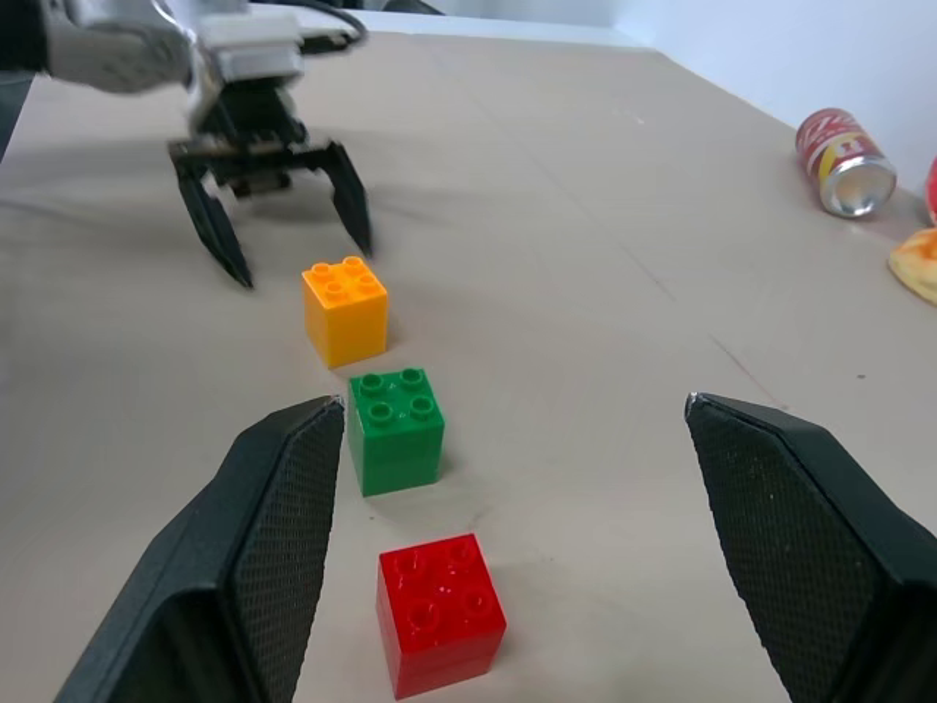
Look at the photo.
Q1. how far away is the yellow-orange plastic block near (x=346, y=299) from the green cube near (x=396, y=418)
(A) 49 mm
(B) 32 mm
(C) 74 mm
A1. C

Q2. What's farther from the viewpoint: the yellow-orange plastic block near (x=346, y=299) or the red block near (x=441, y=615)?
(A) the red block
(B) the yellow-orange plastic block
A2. B

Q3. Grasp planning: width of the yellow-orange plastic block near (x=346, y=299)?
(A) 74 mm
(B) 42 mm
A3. B

